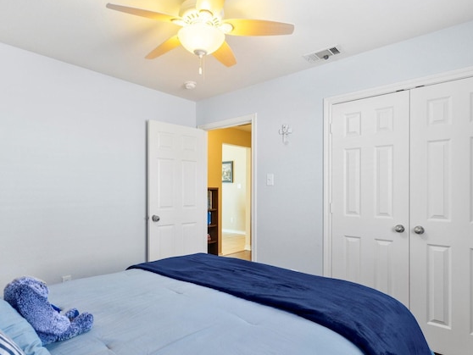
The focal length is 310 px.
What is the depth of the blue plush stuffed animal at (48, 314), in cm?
107.8
